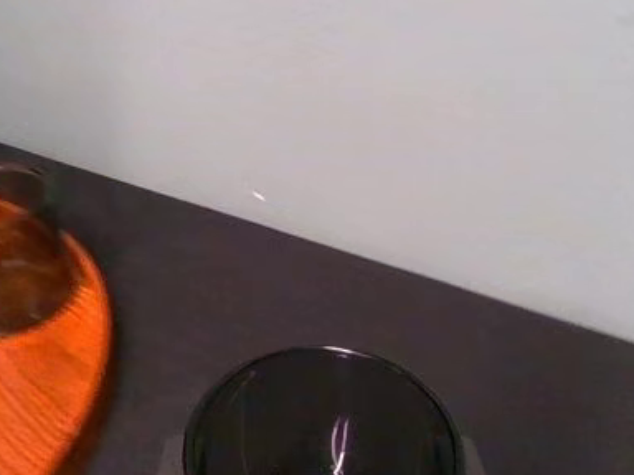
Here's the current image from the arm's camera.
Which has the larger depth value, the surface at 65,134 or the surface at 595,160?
The surface at 65,134
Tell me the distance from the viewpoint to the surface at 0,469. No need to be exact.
24 centimetres
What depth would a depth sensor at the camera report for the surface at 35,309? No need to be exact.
31 centimetres
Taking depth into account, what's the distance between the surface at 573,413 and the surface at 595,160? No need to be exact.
11 centimetres
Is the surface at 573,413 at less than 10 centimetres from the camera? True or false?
False
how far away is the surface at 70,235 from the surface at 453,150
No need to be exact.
23 centimetres
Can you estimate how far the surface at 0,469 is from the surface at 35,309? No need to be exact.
9 centimetres
